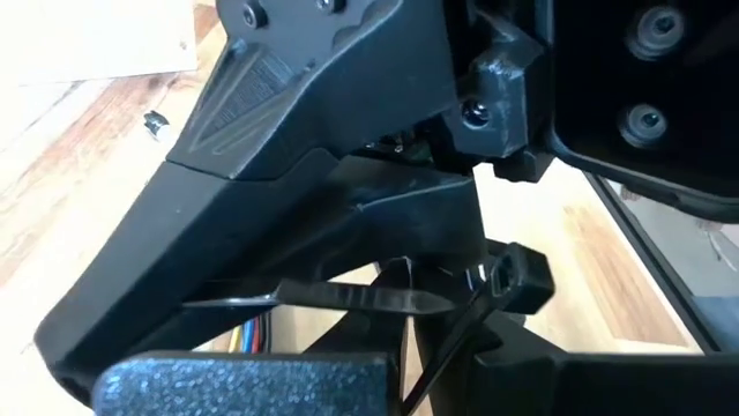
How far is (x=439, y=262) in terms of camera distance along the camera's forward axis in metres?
0.10

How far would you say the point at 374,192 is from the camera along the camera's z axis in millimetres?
78

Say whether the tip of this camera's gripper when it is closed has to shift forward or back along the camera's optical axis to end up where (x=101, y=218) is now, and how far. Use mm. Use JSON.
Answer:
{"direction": "forward", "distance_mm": 58}

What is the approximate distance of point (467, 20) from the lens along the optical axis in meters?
0.07

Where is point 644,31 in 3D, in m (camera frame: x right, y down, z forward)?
(0.045, -0.030, 0.061)

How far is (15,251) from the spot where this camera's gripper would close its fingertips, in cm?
15.7

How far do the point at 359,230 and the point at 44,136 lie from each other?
20.9 centimetres

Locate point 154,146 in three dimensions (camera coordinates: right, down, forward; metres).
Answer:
(-0.123, -0.037, 0.209)

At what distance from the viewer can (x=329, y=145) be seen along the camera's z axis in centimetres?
6.7

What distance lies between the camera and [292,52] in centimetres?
6.9

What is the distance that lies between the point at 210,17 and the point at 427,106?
1.194 ft

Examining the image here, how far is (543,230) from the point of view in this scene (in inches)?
9.34

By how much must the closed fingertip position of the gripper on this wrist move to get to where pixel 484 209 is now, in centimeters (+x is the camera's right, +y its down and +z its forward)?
(6.1, -2.0, 12.9)

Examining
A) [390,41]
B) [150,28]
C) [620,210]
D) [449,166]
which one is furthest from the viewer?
[620,210]

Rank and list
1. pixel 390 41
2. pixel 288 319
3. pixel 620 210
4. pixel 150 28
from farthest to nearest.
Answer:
pixel 620 210 → pixel 150 28 → pixel 288 319 → pixel 390 41

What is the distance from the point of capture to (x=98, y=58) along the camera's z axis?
0.23 metres

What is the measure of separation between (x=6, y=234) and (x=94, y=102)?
0.11 meters

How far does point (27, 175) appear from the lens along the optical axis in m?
0.17

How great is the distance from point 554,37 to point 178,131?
0.22 metres

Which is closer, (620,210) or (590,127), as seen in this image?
(590,127)

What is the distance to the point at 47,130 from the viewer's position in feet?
0.65

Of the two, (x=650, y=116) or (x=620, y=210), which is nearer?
(x=650, y=116)

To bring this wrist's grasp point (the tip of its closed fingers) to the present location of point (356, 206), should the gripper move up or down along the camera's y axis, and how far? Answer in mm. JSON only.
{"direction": "up", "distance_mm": 20}

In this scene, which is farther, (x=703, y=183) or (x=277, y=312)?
(x=277, y=312)

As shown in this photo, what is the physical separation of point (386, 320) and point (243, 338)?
0.10 m

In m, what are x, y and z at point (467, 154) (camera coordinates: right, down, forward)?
(0.021, -0.013, 0.082)

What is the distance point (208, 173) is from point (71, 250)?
0.444 feet
